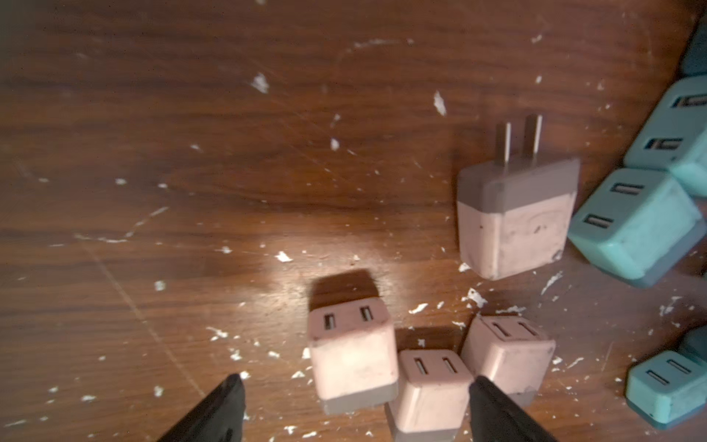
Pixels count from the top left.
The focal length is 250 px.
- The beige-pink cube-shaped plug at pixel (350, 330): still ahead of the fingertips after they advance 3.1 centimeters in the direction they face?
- No
